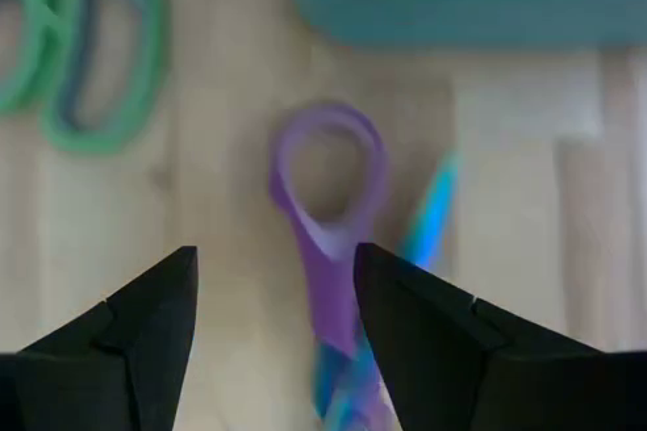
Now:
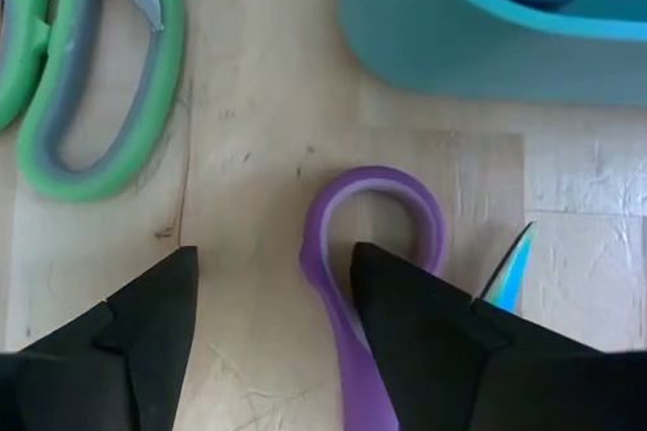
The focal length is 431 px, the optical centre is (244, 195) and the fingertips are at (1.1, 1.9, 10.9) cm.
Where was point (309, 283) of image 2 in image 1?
[278, 209]
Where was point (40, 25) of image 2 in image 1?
[47, 11]
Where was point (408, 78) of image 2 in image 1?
[344, 35]
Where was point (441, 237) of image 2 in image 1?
[382, 162]
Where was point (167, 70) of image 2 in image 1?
[154, 38]
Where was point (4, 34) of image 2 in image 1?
[22, 20]
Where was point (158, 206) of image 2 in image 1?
[153, 156]
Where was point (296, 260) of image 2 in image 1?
[267, 191]
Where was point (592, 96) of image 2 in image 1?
[488, 41]
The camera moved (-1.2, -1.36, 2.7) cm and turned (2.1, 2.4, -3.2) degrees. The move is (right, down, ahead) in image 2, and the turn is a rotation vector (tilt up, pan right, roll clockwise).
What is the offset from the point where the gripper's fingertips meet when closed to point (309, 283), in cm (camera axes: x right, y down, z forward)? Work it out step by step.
Same point in image 1: (278, 209)
Lens distortion: small
With the camera's turn undone = (278, 209) rotated by (-2.1, -2.4, 3.2) degrees = (259, 226)
Parallax in y = 226 - 283 = -57 px
Pixels from centre = 226 - 195 = 31 px
Depth = (focal length * move down - pixels from centre * move ahead) / parallax = (431 * (-1.36) - 31 * 2.7) / (-57) = (-586.16 - 83.7) / (-57) = -669.86 / (-57) = 11.8 cm
Right of the camera = (x - centre x) * depth / focal length = (309 - 244) * 11.8 / 431 = 1.8 cm
Down from the camera = (y - centre y) * depth / focal length = (283 - 195) * 11.8 / 431 = 2.4 cm
Offset = (right, down, depth) - fingertips = (1.8, 2.4, 11.8) - (1.1, 1.9, 10.9) = (0.7, 0.5, 0.9) cm
Between the fingers? maybe
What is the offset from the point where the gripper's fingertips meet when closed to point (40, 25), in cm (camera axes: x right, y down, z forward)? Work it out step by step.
Same point in image 1: (47, 11)
Lens distortion: small
With the camera's turn undone = (47, 11) rotated by (-2.1, -2.4, 3.2) degrees = (38, 15)
Parallax in y = 15 - 25 = -10 px
Pixels from centre = 15 - 195 = -180 px
Depth = (focal length * move down - pixels from centre * move ahead) / parallax = (431 * (-1.36) - (-180) * 2.7) / (-10) = (-586.16 - (-486)) / (-10) = -100.16 / (-10) = 10.0 cm
Right of the camera = (x - centre x) * depth / focal length = (40 - 244) * 10.0 / 431 = -4.7 cm
Down from the camera = (y - centre y) * depth / focal length = (25 - 195) * 10.0 / 431 = -3.9 cm
Offset = (right, down, depth) - fingertips = (-4.7, -3.9, 10.0) - (1.1, 1.9, 10.9) = (-5.8, -5.8, -0.9) cm
Between the fingers? no
